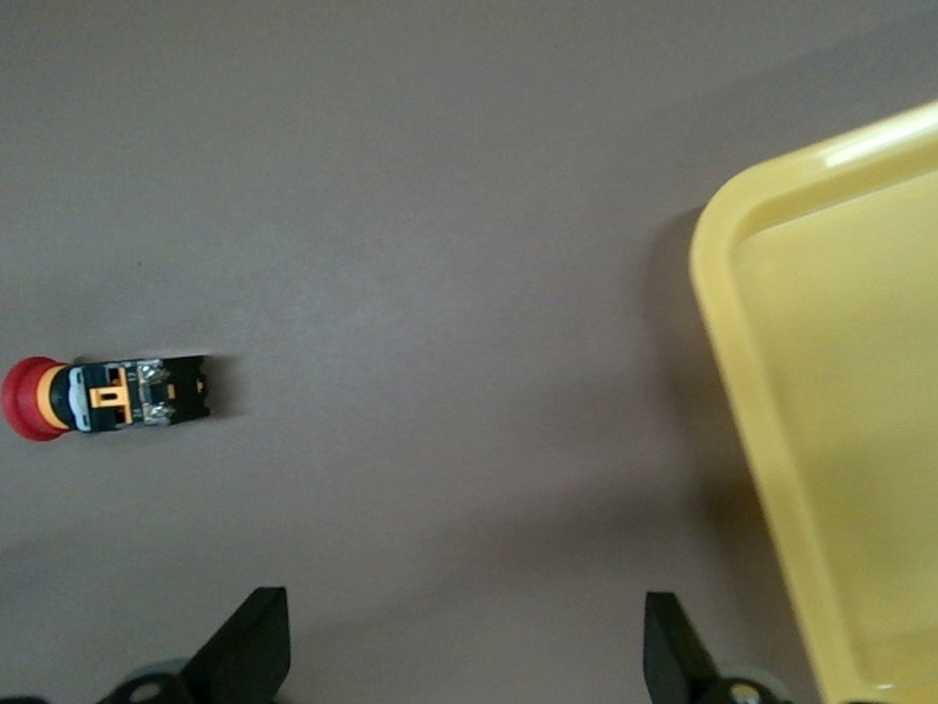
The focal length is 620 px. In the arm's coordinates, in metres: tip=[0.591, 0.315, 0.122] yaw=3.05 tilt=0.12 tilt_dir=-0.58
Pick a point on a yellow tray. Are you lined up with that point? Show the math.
Yellow tray: pixel (857, 258)
Going straight down, the gripper lands at: (515, 497)
Gap right in the picture ≈ 0.150 m
Gap up in the picture ≈ 0.106 m
Picture right, in the arm's axes = (cos(yaw), sin(yaw)) = (cos(3.05), sin(3.05)) = (-0.996, 0.091)
Picture up, in the arm's axes = (-sin(yaw), cos(yaw)) = (-0.091, -0.996)
Move = gap right × picture right + gap up × picture up = 0.150 × (-0.996, 0.091) + 0.106 × (-0.091, -0.996) = (-0.159, -0.092) m
New position = tip + move = (0.591, 0.315) + (-0.159, -0.092) = (0.432, 0.223) m
Length of the move = √((-0.159)² + (-0.092)²) = 0.184 m
Lined up (within 0.02 m)? 0.184 ≥ 0.02, so no
